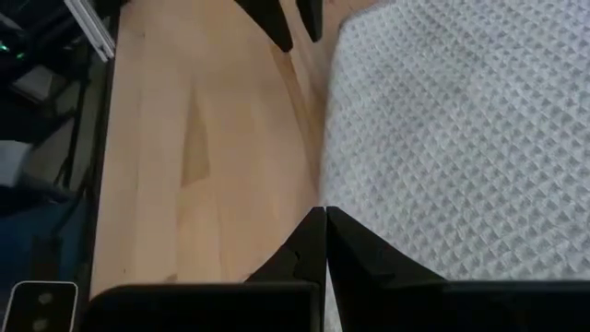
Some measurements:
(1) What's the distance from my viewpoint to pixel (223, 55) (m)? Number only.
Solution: 0.298
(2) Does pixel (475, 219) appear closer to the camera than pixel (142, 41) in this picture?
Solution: yep
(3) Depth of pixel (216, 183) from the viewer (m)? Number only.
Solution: 0.238
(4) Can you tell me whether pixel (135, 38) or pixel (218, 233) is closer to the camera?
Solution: pixel (218, 233)
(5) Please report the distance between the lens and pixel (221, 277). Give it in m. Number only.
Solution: 0.205
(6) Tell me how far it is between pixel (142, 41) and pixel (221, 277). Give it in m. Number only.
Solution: 0.322
